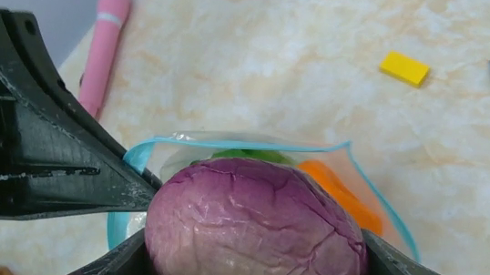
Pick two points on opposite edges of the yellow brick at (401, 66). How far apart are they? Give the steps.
True size ≈ 5.0 cm
Endpoints: (385, 59), (424, 77)
Apparent size = √((424 − 385)² + (77 − 59)²) = 43 px
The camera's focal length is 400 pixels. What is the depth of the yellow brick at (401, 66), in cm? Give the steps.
Depth = focal length × true size ÷ apparent size = 400 × 5.0 ÷ 43 = 46.5 cm
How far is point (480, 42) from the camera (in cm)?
43.5
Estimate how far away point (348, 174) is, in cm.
43.8
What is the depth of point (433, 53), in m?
0.448
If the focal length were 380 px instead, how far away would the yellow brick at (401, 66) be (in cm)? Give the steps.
Depth = focal length × true size ÷ apparent size = 380 × 5.0 ÷ 43 = 44.2 cm
